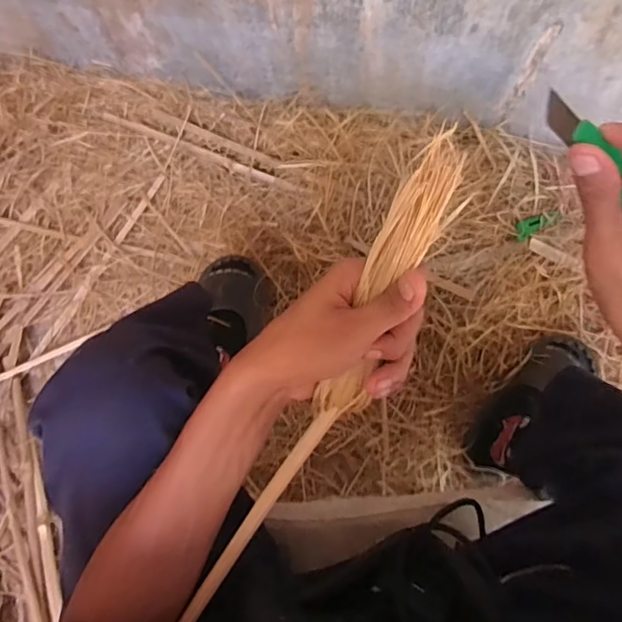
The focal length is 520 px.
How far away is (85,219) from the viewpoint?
3.442 ft

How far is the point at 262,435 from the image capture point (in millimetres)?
385

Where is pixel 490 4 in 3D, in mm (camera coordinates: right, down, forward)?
(251, -430, 675)

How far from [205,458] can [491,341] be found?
0.651 metres

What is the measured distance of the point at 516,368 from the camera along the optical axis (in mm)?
901

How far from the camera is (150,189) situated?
104.8 cm

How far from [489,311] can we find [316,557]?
0.494 metres

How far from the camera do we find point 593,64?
0.749 meters

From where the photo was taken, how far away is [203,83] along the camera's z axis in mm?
973

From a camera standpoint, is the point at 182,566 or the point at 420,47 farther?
the point at 420,47

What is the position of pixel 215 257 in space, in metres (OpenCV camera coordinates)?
(-0.188, -0.113, 1.037)

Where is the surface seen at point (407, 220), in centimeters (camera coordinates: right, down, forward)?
(5.9, -5.7, 31.1)

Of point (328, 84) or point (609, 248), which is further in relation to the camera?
point (328, 84)

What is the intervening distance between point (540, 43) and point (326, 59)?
0.342 meters

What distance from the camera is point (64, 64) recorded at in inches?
38.04

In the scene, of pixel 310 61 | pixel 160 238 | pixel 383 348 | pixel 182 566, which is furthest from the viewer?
pixel 160 238

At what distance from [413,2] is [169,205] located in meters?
0.600

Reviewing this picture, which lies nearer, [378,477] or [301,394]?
[301,394]

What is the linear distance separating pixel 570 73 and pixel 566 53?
43mm

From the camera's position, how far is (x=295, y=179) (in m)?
1.008

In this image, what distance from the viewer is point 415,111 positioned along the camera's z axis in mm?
931

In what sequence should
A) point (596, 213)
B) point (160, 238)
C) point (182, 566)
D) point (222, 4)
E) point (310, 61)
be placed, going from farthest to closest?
point (160, 238)
point (310, 61)
point (222, 4)
point (182, 566)
point (596, 213)

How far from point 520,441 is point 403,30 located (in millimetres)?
633
